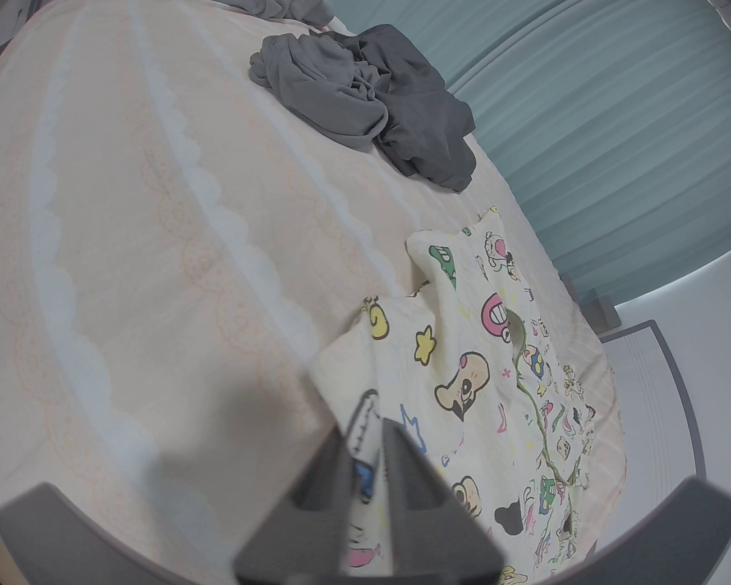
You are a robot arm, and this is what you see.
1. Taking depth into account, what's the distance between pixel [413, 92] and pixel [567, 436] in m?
0.542
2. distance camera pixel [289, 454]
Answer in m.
0.075
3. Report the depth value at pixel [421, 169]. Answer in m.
0.245
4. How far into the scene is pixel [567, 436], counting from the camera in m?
0.266
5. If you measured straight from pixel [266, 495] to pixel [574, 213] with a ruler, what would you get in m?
1.713
